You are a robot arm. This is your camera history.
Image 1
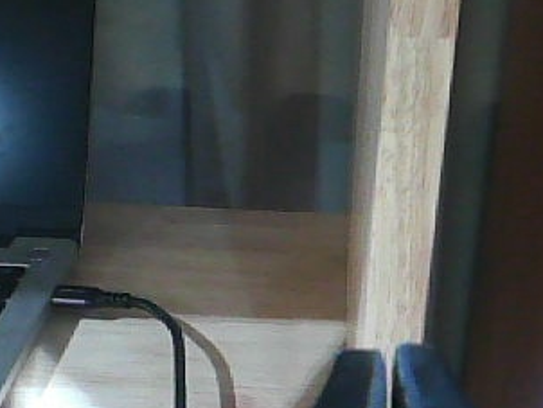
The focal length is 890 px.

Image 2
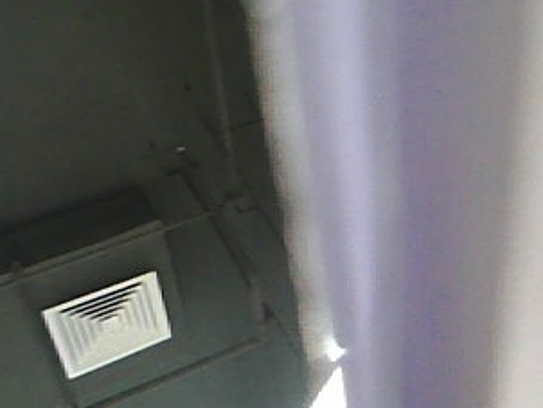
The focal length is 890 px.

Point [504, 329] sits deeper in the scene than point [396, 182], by 0.177 metres.
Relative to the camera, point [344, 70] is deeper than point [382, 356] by 0.052 metres.
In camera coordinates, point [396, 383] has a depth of 0.114 metres.
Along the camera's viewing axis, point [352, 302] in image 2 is 0.178 metres out.
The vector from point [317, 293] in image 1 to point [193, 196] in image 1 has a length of 0.202 metres.
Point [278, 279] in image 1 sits 0.518 metres from the camera.
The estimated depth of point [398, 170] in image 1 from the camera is 0.228 metres.
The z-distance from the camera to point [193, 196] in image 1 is 0.677 metres.
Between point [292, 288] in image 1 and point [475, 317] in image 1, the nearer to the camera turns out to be point [292, 288] in image 1.
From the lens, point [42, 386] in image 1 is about 0.421 metres away.
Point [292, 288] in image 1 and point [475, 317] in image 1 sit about 0.277 metres from each other.
